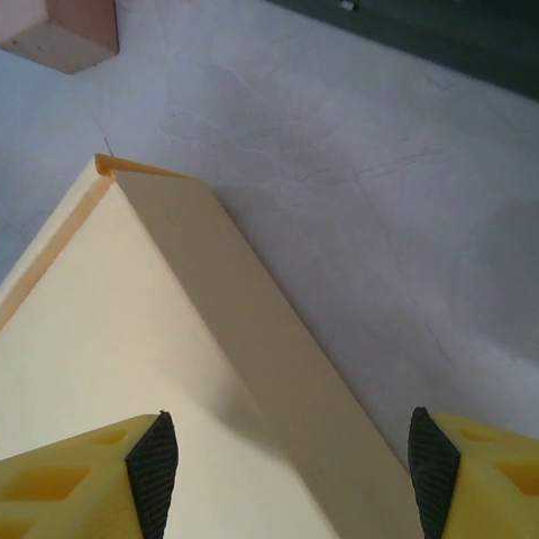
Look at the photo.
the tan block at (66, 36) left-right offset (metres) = left: 0.078
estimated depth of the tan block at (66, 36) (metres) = 0.152
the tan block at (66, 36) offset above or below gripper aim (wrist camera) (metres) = up: 0.079
